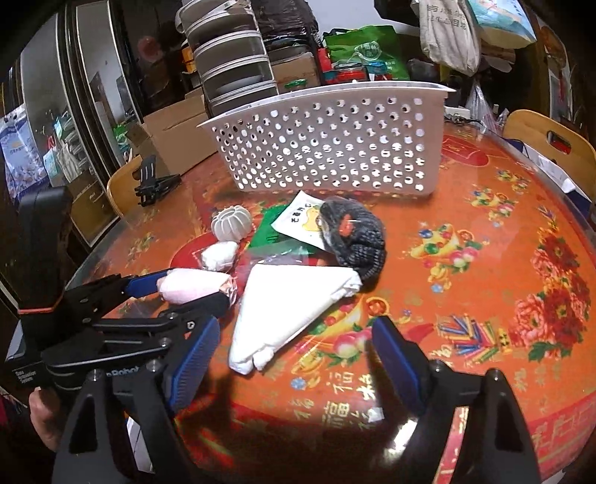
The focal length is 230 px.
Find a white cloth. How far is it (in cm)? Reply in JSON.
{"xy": [284, 298], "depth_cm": 14.2}
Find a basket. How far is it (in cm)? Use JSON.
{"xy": [369, 136], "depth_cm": 18.6}
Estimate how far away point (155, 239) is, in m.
0.316
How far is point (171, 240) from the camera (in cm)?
29.6
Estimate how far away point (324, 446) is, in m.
0.093
